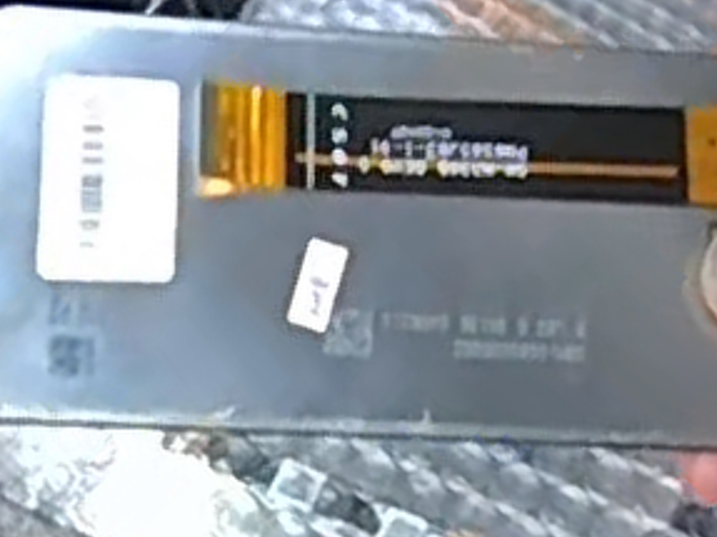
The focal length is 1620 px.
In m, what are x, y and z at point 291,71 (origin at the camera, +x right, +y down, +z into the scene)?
(-0.012, -0.034, 0.282)

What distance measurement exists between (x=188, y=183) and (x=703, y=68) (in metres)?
0.096

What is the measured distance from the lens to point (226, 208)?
0.276 metres

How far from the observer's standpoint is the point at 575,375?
281mm

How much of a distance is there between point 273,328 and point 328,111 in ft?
0.130

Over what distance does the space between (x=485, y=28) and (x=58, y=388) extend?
8.66 inches

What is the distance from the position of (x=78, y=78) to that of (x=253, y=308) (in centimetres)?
5.0

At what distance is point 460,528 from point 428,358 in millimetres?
84

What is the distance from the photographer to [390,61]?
0.287 meters

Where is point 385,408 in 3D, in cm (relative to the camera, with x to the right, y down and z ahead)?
(0.5, 2.4, 27.5)

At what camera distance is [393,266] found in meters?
0.280

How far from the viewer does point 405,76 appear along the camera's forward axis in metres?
0.286

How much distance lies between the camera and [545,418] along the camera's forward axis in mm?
279

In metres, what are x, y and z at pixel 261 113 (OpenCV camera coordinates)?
(-0.017, -0.027, 0.279)

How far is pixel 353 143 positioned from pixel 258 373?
44 mm

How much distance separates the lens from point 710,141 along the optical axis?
29.1cm

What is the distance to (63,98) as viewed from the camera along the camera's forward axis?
276 millimetres

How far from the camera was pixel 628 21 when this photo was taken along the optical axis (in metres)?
0.451
